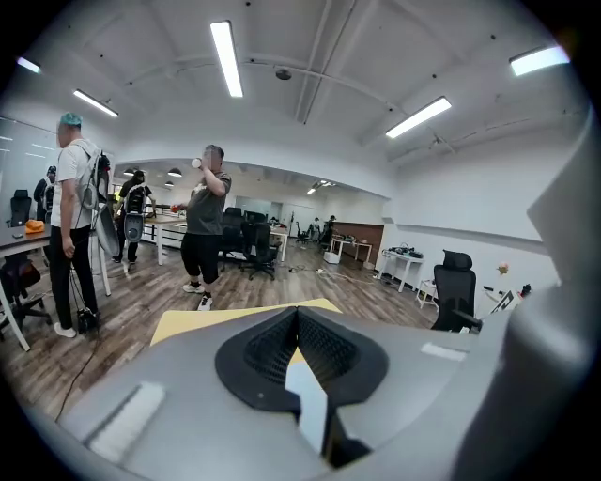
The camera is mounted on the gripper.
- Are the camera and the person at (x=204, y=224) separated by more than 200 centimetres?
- no
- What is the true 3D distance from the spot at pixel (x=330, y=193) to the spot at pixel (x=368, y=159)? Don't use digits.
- two hundred thirty-seven centimetres
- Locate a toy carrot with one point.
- can't see any toy carrot
